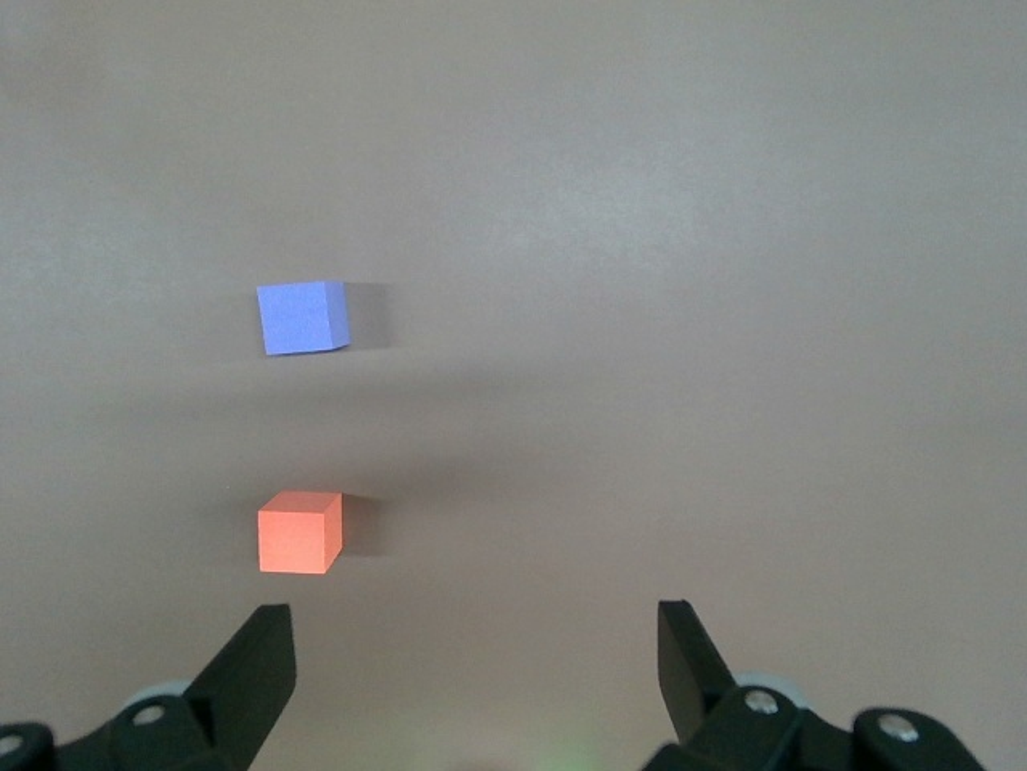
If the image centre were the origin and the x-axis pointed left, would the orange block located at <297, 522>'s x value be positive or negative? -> Positive.
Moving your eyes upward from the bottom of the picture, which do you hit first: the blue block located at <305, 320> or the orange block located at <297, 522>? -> The orange block.
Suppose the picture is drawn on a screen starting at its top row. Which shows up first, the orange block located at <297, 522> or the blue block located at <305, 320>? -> The blue block.
